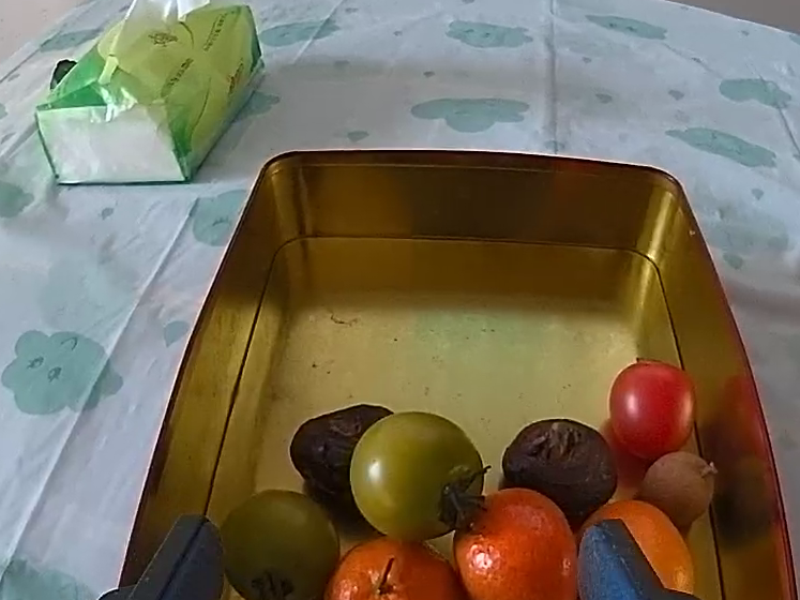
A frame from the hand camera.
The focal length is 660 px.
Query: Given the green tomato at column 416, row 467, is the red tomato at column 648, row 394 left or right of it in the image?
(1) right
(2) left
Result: (1)
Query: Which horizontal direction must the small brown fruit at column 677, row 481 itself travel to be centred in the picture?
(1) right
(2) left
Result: (2)
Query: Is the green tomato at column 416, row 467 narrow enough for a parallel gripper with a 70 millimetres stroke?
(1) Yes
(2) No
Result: (1)
